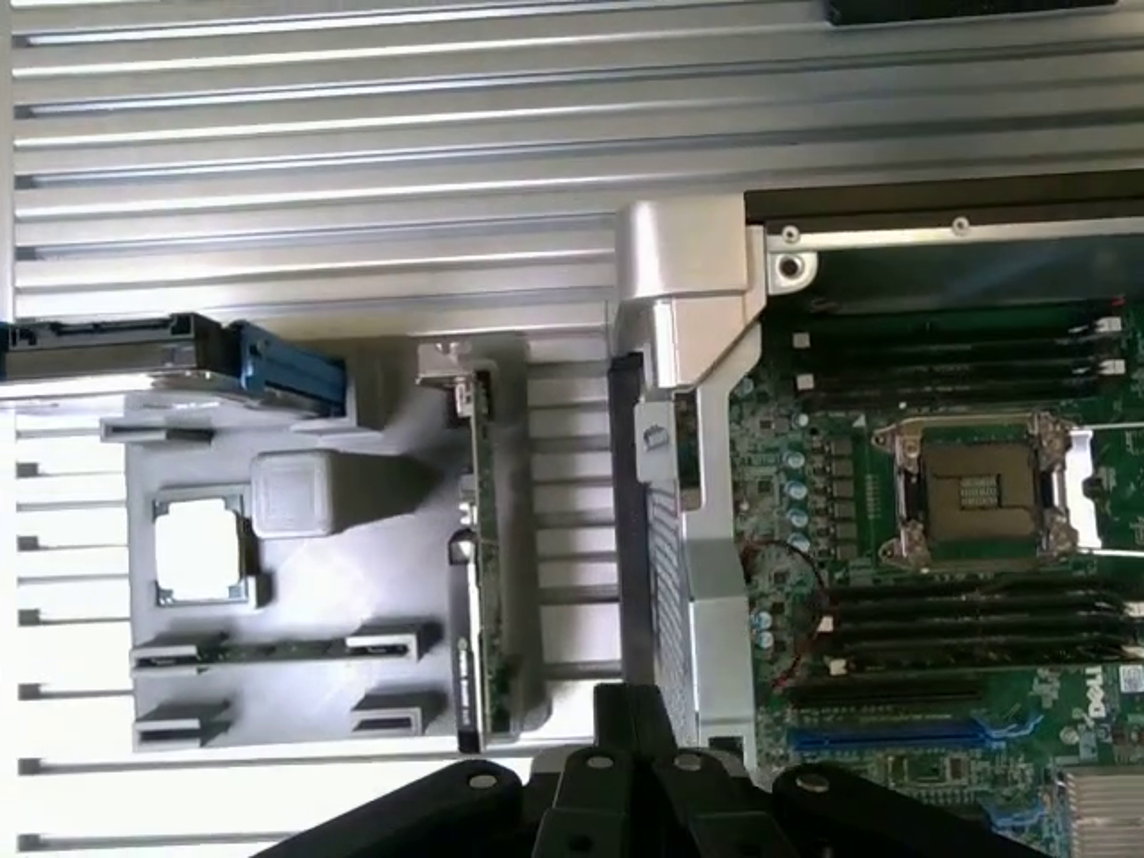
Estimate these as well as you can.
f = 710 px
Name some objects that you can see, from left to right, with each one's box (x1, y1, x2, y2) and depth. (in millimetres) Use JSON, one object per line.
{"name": "hard drive", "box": [0, 315, 347, 429], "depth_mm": 225}
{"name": "silver CPU chip", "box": [154, 497, 250, 606], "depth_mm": 356}
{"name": "green expansion card", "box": [450, 370, 515, 753], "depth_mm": 291}
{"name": "black plastic object", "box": [608, 354, 654, 685], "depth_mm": 352}
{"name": "open silver computer case", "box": [611, 172, 1144, 856], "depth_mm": 350}
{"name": "green expansion card", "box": [729, 300, 1144, 858], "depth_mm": 346}
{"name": "black plastic object", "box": [745, 170, 1144, 234], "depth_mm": 203}

